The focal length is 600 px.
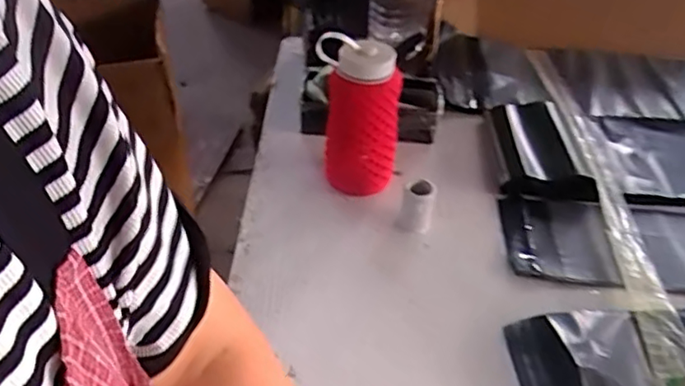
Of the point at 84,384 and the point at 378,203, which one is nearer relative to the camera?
the point at 84,384

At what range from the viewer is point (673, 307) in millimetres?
700

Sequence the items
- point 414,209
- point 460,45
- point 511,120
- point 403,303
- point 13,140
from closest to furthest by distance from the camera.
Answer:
point 13,140, point 403,303, point 414,209, point 511,120, point 460,45

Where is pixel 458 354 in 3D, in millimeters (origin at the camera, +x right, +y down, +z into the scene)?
(127, 176, 659)

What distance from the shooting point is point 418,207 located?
0.78 metres

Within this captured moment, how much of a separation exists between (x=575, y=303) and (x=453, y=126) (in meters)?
0.41

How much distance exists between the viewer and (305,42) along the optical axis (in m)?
1.16

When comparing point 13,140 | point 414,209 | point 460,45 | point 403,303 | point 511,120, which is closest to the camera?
point 13,140

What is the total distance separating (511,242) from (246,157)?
1.80 metres

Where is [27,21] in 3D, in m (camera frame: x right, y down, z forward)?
(-0.127, -0.069, 0.243)

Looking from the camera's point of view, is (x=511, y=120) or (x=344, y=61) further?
(x=511, y=120)

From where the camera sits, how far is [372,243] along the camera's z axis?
2.675 ft

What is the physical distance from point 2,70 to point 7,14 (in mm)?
27

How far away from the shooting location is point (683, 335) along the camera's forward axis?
2.194 feet

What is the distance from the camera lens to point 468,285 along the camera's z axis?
2.424ft

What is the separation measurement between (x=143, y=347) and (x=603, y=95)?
3.584ft

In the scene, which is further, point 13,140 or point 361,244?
point 361,244

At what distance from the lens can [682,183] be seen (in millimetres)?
925

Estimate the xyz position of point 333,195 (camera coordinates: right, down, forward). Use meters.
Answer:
(-0.013, 0.003, 0.898)

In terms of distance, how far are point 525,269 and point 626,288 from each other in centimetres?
11.9

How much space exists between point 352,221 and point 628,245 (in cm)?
36.3

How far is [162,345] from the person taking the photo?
12.45 inches

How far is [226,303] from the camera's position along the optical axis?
37.9 centimetres
